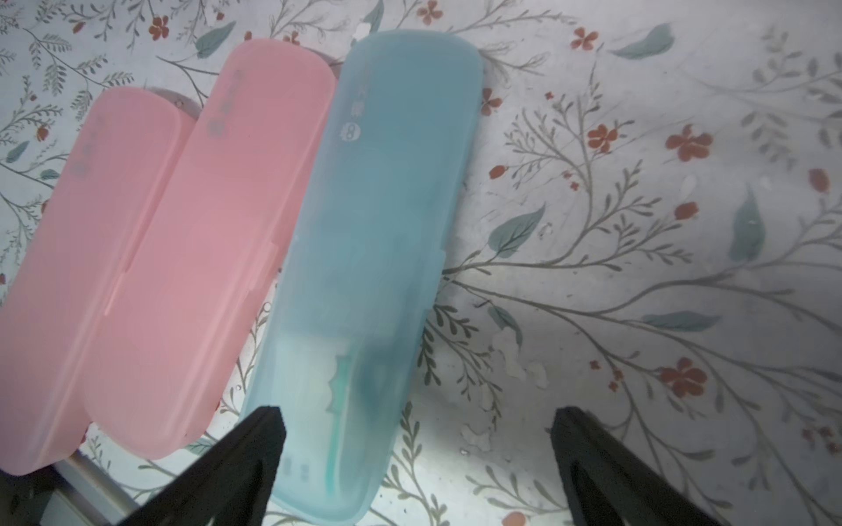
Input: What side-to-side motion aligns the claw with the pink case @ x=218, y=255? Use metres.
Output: Left: 0.107 metres.
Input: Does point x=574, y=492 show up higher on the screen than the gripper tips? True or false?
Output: False.
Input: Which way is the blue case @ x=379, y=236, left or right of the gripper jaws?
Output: Left.
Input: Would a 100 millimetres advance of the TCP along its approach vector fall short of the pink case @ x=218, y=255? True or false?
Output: False.
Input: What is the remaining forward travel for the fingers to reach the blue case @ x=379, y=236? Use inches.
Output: ~2.7 inches.
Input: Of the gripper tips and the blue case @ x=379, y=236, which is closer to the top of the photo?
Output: The blue case @ x=379, y=236.
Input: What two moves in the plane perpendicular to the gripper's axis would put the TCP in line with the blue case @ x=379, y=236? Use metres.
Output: Left: 0.019 metres and up: 0.034 metres.
